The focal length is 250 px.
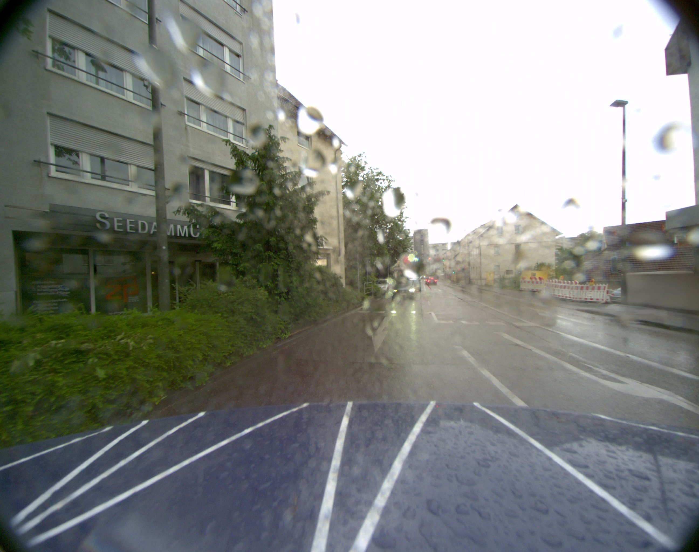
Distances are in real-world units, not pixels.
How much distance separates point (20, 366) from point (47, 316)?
8.24m

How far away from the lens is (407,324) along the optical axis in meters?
9.00

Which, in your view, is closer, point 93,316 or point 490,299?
point 93,316

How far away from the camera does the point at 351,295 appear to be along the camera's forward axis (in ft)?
41.3

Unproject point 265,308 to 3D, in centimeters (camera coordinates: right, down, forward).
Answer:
(-213, 74, 613)

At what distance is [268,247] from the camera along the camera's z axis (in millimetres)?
6146

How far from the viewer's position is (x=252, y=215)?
614 centimetres

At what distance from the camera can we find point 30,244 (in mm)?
7149

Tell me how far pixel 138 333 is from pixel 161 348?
42 cm

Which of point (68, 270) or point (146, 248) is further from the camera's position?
point (68, 270)

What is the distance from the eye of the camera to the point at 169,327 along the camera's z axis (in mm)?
3836

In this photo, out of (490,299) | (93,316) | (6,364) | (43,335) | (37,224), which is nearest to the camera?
(6,364)

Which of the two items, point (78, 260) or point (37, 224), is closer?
point (37, 224)

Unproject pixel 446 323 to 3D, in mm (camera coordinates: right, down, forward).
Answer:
(3512, 1649, 8973)

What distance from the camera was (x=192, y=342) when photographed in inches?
147

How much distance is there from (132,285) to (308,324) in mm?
7228

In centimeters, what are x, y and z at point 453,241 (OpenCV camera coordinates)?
(2886, -1047, 6890)

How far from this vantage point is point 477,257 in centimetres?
4035

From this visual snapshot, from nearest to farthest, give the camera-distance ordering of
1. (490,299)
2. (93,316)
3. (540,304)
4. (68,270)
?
(93,316), (68,270), (540,304), (490,299)

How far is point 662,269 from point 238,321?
36.2m

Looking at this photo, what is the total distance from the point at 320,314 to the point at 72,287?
8.18 metres

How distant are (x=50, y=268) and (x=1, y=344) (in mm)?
16842

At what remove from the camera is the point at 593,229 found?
69236 mm
